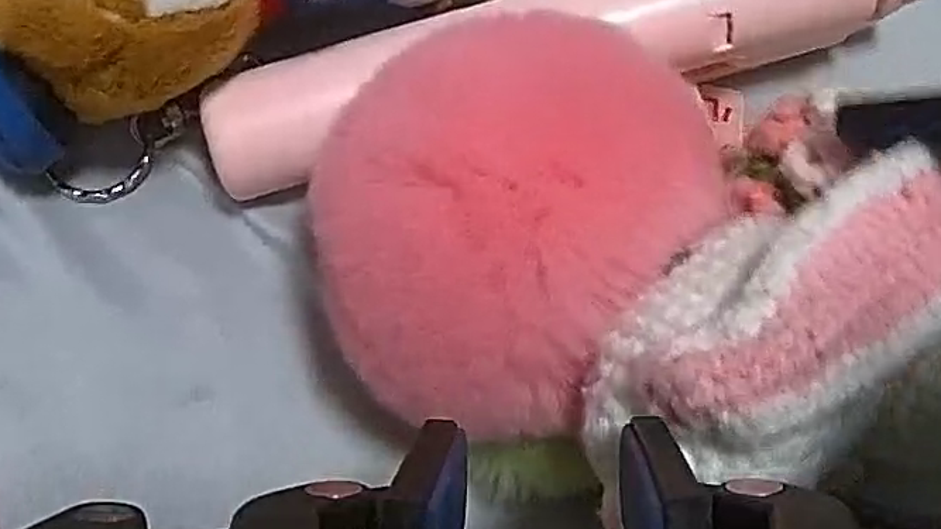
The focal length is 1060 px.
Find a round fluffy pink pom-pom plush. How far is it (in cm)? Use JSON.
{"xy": [526, 165], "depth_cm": 17.0}
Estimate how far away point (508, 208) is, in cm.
17.0
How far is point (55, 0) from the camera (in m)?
0.175
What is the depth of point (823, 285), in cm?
16.0
